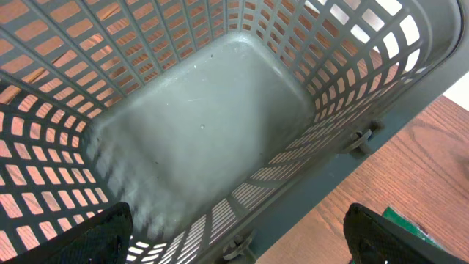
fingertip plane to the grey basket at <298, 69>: 331 mm
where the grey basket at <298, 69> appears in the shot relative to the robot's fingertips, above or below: above
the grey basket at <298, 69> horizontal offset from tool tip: 104 mm to the right
